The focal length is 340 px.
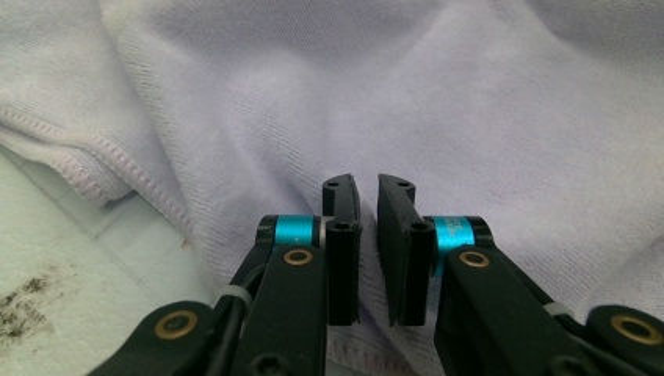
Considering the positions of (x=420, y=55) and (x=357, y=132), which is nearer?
(x=357, y=132)

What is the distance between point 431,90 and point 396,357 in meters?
0.104

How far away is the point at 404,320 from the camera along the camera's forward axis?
8.0cm

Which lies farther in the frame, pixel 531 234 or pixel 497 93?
pixel 497 93

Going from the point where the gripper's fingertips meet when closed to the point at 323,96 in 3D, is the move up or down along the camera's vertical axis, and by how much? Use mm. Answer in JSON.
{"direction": "up", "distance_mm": 44}

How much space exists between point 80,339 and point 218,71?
101 mm

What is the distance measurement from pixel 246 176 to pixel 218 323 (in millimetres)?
55

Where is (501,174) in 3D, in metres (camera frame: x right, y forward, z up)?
(0.060, 0.121, 0.005)

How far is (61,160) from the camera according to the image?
0.116 metres

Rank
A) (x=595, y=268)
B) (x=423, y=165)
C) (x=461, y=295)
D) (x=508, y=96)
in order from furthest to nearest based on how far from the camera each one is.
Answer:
(x=508, y=96), (x=423, y=165), (x=595, y=268), (x=461, y=295)

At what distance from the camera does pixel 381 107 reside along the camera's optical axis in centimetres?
13.5

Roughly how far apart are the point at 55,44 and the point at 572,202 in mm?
218

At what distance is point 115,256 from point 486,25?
0.187m

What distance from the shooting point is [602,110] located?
0.472 feet

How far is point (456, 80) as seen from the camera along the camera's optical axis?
0.480 ft

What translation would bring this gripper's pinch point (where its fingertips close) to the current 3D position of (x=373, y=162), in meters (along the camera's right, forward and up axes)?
(0.005, 0.006, 0.017)

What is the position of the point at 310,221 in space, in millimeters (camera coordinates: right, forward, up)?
(-5, 85, -8)

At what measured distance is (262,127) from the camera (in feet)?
0.369

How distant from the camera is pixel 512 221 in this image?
0.105 meters

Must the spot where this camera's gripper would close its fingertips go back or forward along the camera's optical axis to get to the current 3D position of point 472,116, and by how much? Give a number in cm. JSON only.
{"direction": "forward", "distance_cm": 2.3}

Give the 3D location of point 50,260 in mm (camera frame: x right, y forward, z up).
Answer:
(-94, 113, -24)

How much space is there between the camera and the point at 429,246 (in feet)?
0.249

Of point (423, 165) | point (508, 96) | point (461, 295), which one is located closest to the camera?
point (461, 295)

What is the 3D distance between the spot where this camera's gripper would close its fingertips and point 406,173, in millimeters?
21

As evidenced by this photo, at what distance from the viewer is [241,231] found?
0.324 feet

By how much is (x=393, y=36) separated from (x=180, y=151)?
10.8cm
